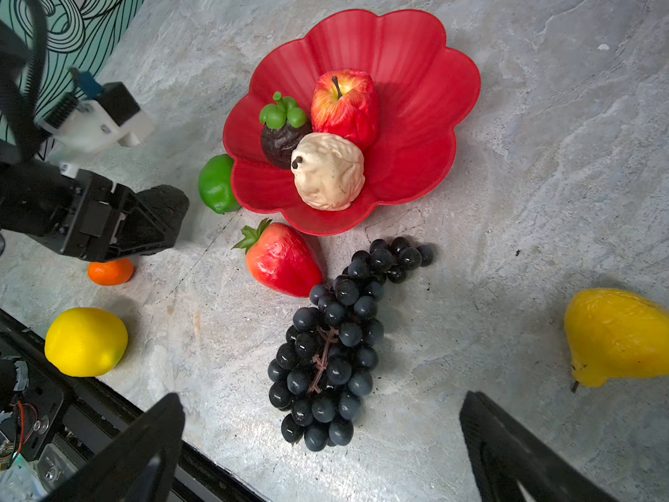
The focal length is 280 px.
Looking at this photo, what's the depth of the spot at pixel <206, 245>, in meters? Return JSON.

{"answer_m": 0.331}

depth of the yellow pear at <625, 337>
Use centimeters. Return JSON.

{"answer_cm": 16.6}

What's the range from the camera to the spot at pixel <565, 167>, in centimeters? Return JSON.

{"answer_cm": 25.1}

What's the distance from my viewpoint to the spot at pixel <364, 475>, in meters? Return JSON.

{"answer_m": 0.219}

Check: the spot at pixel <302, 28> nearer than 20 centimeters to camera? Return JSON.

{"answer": false}

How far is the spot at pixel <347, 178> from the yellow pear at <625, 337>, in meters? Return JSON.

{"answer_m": 0.202}

